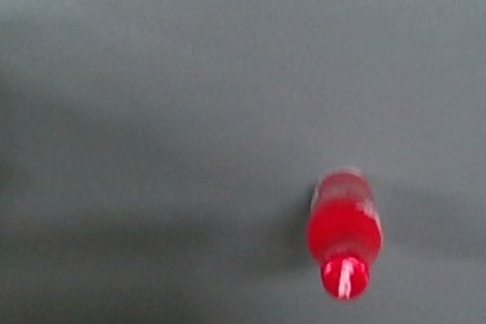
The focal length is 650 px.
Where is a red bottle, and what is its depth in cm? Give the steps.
Location: (344, 221)
Edge pixels: (308, 234), (381, 234)
Apparent size = 381 - 308 = 73 px
True size ≈ 4.9 cm
Distance from the camera = focal length * true size / apparent size = 650 * 4.9 / 73 = 43.6 cm
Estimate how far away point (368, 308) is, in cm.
58.2
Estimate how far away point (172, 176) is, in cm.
55.0
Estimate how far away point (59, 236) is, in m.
0.57
